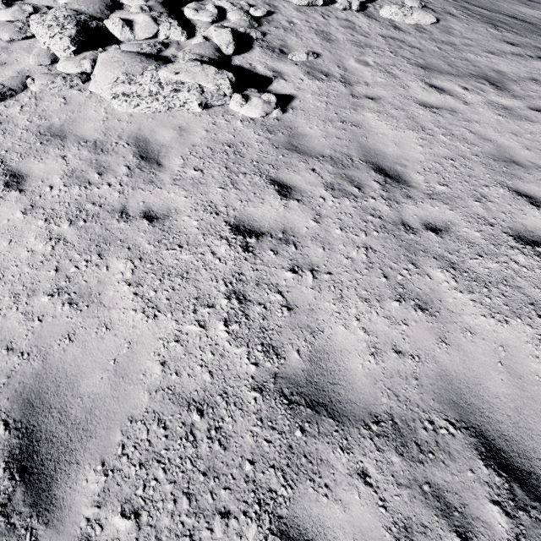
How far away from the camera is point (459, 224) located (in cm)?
411

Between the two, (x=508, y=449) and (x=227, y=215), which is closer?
(x=508, y=449)

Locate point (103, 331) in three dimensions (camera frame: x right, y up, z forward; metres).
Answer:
(-1.83, -0.67, 2.97)

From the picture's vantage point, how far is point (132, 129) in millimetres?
4898

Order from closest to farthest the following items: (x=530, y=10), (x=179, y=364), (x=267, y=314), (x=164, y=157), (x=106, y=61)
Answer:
(x=179, y=364)
(x=267, y=314)
(x=164, y=157)
(x=106, y=61)
(x=530, y=10)

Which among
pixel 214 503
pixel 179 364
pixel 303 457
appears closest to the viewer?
pixel 214 503

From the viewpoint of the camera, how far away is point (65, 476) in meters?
2.25

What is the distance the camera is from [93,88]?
17.9 feet

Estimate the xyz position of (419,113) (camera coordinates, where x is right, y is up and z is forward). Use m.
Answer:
(3.36, 3.53, 6.09)

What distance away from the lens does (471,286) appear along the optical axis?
3486 mm

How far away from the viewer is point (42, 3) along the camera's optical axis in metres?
7.40

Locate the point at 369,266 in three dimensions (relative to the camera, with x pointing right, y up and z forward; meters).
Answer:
(1.31, 0.05, 3.57)

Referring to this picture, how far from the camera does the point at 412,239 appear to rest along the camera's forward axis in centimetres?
392

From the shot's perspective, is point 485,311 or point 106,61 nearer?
point 485,311

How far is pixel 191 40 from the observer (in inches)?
276

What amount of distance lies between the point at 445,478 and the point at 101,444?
9.91 ft

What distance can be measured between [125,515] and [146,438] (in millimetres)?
515

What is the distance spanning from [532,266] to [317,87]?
5693mm

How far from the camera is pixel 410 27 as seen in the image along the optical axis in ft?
30.5

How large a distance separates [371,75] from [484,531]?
8667 mm

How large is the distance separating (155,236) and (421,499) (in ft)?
12.9

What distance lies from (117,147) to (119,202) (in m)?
1.34

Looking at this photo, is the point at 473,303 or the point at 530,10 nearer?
the point at 473,303
